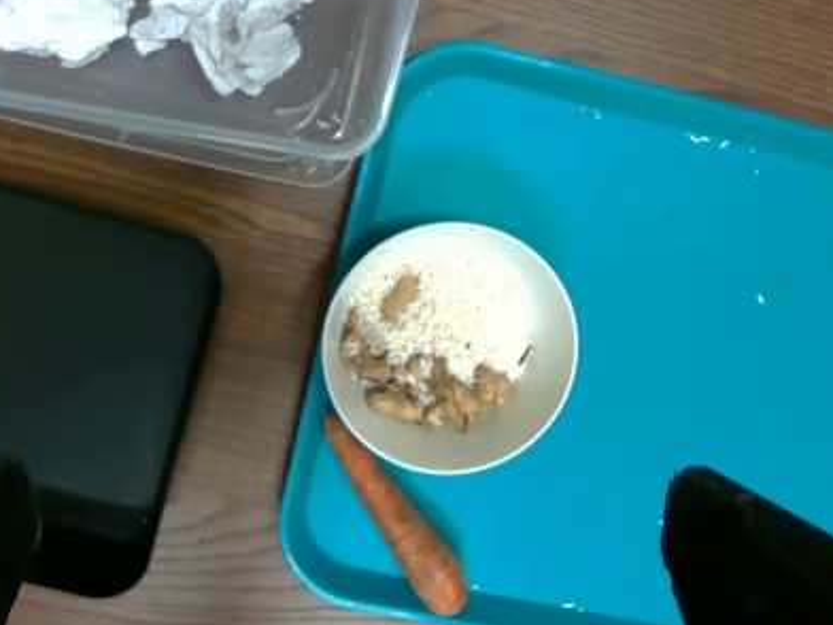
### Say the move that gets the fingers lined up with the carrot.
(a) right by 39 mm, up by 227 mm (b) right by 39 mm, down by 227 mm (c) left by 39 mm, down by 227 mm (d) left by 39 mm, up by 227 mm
b

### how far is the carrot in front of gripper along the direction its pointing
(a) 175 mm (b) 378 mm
a

